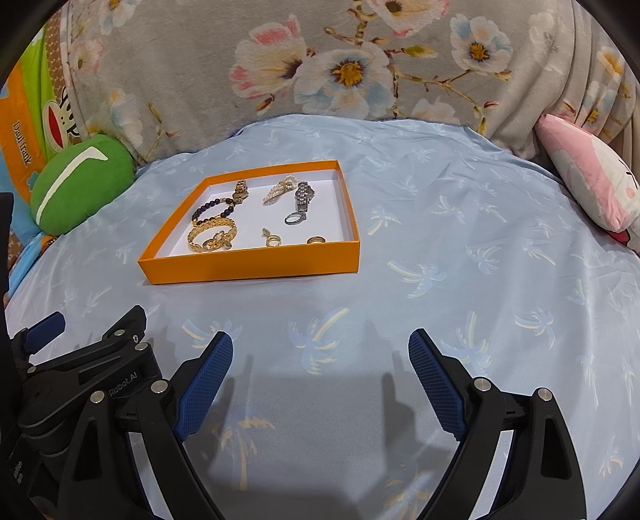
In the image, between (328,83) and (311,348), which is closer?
(311,348)

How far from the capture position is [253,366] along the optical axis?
0.15m

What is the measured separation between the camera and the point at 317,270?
20.2 centimetres

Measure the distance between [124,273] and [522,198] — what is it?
0.60 m

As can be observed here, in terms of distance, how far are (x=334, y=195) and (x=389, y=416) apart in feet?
0.88

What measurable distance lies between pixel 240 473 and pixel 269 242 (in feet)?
0.67

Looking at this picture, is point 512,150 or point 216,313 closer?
point 216,313

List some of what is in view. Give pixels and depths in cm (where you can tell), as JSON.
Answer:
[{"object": "floral blanket", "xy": [320, 60], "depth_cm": 37.8}, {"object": "pink cushion", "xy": [592, 184]}]

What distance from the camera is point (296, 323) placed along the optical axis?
6.76 inches

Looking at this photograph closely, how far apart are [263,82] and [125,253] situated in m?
0.44

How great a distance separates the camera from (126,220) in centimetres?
33.6

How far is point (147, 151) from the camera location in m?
0.50

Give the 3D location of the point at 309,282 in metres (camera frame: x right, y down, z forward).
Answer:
(-0.010, 0.011, 0.200)

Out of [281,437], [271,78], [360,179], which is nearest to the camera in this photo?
[281,437]

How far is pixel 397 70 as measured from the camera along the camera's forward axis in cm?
38.3

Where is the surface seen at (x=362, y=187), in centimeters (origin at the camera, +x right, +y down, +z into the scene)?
(5.6, -11.2, 32.5)

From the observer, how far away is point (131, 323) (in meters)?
0.11

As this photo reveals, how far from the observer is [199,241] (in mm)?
261
